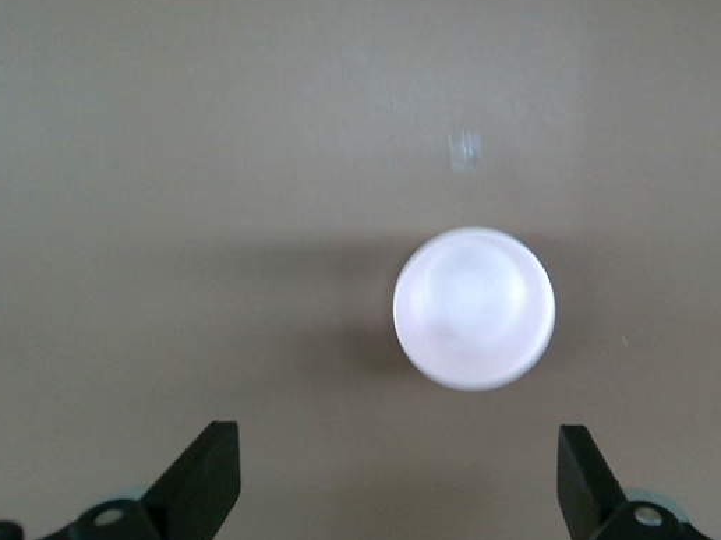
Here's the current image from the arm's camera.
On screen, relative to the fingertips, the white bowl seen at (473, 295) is higher.
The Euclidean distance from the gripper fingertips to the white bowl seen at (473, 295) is 28.6 centimeters.
